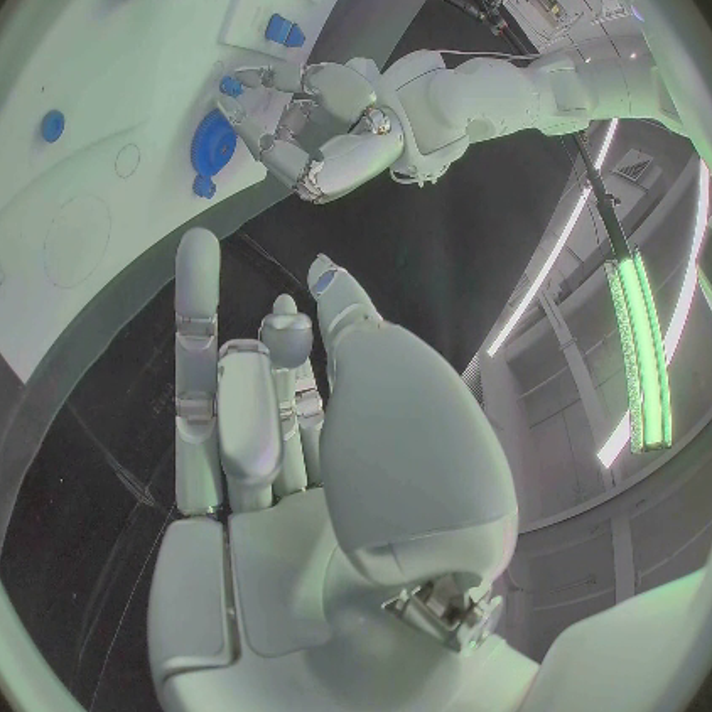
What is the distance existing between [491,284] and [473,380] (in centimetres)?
98.8

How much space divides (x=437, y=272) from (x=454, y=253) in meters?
0.103

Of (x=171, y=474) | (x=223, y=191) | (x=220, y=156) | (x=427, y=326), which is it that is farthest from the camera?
(x=427, y=326)

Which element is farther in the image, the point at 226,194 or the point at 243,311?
the point at 243,311

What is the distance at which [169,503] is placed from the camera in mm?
497

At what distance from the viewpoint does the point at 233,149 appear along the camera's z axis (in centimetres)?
18.7

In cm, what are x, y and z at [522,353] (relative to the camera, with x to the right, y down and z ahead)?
(208.0, -1.7, 243.5)

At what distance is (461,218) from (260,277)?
88.6 cm

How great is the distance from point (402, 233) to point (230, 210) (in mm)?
755

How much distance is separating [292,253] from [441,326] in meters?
0.785

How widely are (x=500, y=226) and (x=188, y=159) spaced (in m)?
1.097

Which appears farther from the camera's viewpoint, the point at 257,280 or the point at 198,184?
the point at 257,280

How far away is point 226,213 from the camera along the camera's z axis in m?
0.292

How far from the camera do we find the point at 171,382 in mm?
591

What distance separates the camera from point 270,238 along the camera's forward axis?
3.134ft

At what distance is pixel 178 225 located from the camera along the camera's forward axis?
7.72 inches

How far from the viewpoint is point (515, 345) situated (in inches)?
99.19

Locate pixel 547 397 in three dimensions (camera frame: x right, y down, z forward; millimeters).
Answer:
(2136, 376, 2024)

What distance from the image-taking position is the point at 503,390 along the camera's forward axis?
2.058m

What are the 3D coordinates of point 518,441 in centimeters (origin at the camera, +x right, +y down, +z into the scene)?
(160.0, 67.2, 186.8)

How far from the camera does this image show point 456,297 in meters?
1.040

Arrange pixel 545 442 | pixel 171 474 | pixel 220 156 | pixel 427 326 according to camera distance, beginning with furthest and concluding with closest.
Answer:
pixel 545 442, pixel 427 326, pixel 171 474, pixel 220 156

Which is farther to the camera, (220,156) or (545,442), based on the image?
(545,442)
